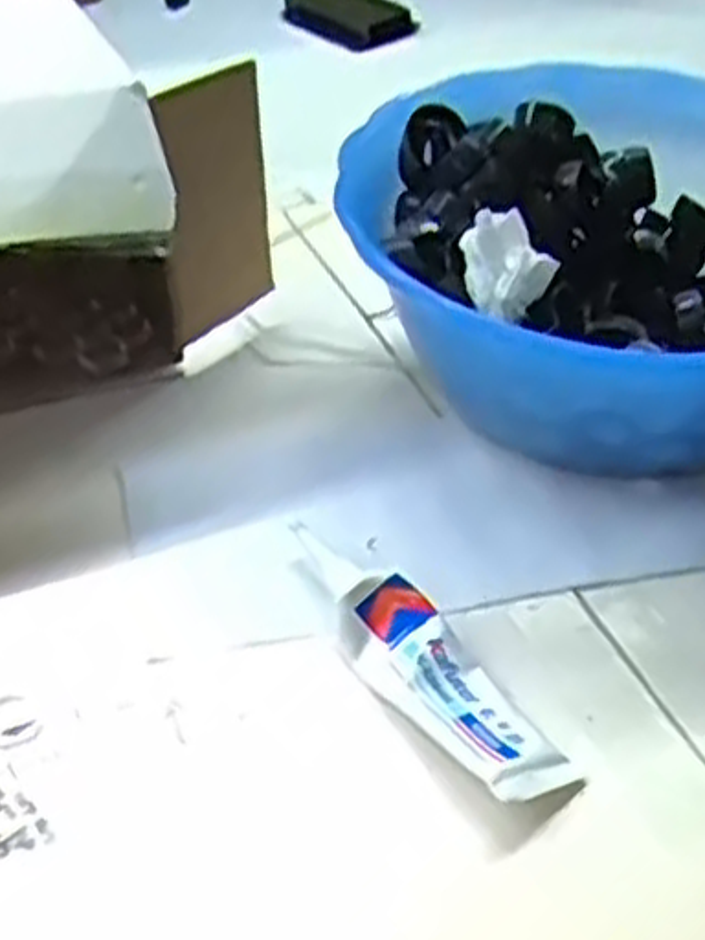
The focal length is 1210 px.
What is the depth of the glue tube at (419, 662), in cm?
43.3
